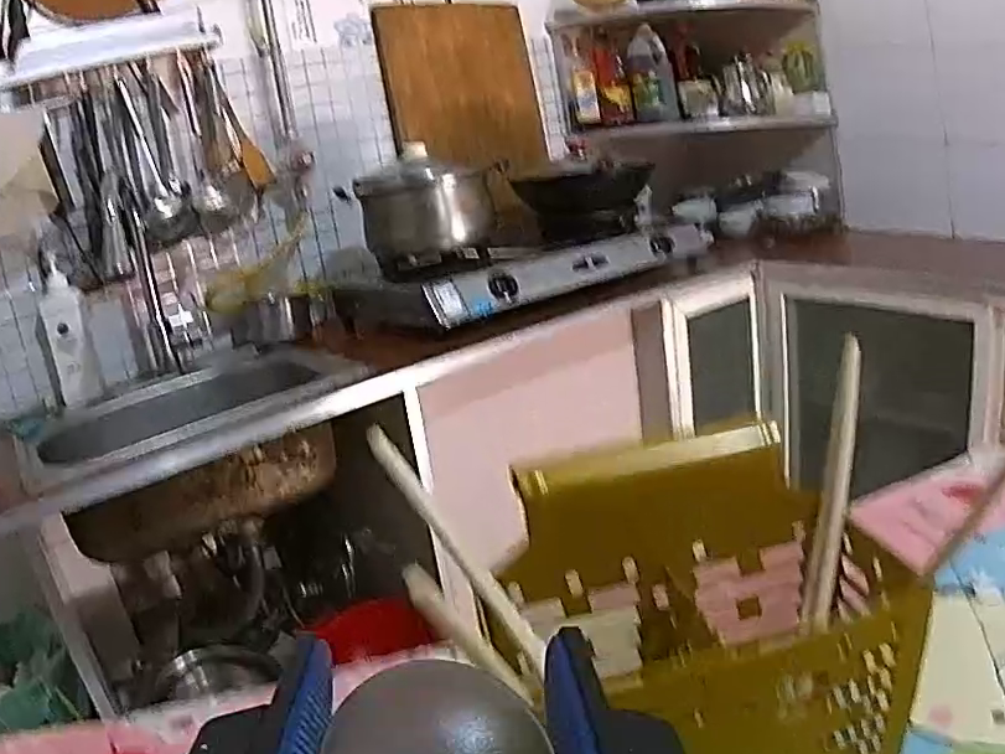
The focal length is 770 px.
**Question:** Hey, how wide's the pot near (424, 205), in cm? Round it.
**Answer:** 23

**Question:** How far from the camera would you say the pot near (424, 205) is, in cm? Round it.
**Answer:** 129

